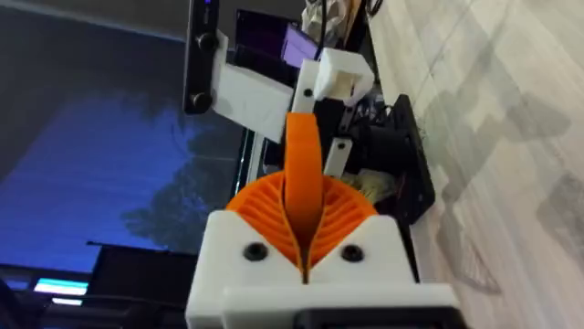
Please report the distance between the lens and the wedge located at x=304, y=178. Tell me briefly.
Roughly 0.5 ft.

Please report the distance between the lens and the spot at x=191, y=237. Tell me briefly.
Roughly 7.0 ft.

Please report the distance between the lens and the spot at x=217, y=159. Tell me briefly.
Roughly 8.1 ft.

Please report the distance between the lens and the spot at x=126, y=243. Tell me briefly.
Roughly 6.5 ft.

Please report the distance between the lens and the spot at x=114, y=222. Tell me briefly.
Roughly 6.7 ft.

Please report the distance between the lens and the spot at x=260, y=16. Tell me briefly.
Roughly 5.8 ft.

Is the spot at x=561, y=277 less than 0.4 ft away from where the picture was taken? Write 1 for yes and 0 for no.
0

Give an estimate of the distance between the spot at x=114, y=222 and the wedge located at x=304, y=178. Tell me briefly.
Close to 7.3 ft.

